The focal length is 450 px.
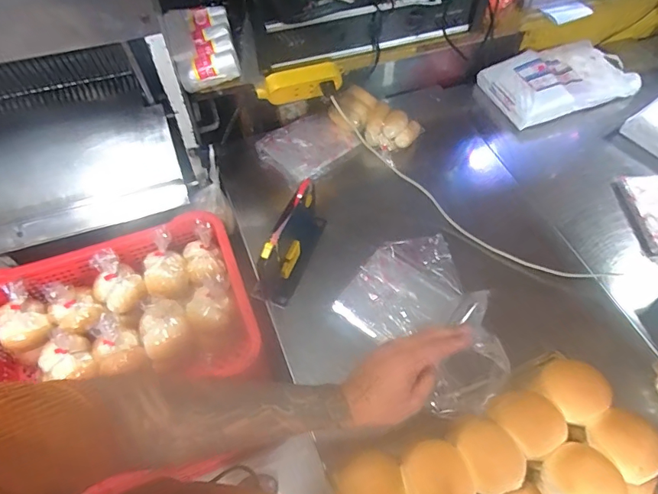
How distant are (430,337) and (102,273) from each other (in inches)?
26.77

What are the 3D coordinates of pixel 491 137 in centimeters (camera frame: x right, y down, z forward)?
(39.1, -26.5, 109.5)

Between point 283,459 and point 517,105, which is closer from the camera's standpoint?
point 517,105

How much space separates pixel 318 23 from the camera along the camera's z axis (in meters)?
0.824

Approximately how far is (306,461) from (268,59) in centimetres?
114.4

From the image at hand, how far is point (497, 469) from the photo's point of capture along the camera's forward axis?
0.597 m

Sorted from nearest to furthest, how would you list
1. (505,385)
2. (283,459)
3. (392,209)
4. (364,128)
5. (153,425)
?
(153,425) → (505,385) → (364,128) → (392,209) → (283,459)

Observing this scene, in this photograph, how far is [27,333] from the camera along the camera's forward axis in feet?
2.912

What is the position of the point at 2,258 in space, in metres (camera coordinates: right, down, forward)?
(-0.763, 0.026, 1.051)

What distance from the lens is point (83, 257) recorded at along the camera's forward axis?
903mm

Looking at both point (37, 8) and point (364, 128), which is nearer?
point (37, 8)

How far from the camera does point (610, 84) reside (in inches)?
43.80

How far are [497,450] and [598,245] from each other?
1.756 ft

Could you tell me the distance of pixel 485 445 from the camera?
616mm

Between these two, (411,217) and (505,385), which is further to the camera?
(411,217)

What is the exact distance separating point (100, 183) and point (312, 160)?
44.7 centimetres

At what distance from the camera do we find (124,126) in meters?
0.950

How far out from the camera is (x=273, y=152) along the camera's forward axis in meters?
0.976

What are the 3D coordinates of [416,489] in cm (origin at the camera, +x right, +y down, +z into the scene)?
(11.5, 31.9, 59.6)

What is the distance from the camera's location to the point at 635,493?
60.6 centimetres

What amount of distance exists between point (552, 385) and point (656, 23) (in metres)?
1.154

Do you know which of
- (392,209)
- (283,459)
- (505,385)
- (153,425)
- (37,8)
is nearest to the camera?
(153,425)

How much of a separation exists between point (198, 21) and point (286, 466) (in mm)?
1223
